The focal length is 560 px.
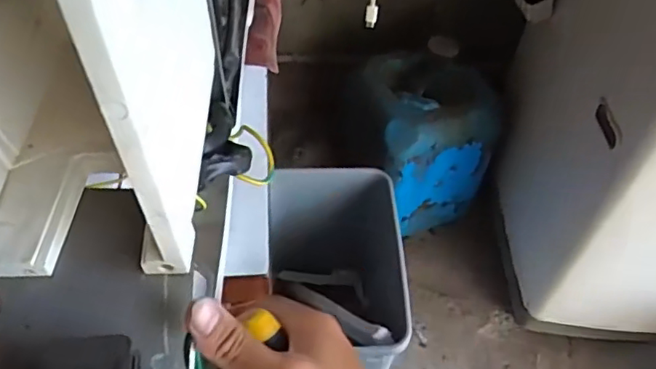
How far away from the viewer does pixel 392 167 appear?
1.12m

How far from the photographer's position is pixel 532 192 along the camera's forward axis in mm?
1130

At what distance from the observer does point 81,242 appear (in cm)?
33.1

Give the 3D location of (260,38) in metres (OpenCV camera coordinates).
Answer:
(-0.076, -0.166, 0.640)

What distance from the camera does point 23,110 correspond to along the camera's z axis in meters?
0.35

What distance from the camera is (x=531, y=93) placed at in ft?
3.73

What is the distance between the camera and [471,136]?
3.676ft

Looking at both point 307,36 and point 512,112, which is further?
point 307,36

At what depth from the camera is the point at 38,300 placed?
30.1 cm

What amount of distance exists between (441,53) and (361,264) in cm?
47.4

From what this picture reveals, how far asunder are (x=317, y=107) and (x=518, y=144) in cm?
48.1

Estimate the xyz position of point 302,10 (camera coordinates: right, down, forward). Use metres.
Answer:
(-0.060, -0.418, 1.355)

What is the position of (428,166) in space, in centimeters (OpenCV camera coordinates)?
(20.0, -3.5, 112.2)

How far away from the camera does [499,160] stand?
50.08 inches

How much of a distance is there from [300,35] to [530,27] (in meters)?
0.54

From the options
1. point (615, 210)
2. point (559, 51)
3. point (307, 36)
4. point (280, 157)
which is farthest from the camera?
point (280, 157)

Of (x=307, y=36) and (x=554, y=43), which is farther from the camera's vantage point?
(x=307, y=36)

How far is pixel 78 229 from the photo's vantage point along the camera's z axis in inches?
13.19

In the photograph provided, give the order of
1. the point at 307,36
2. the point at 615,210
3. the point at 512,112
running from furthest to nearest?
the point at 307,36 > the point at 512,112 > the point at 615,210

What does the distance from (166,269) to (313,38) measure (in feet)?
3.81

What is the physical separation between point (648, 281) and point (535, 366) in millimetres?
290

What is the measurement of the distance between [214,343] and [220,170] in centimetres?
12.3

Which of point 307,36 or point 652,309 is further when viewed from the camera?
point 307,36
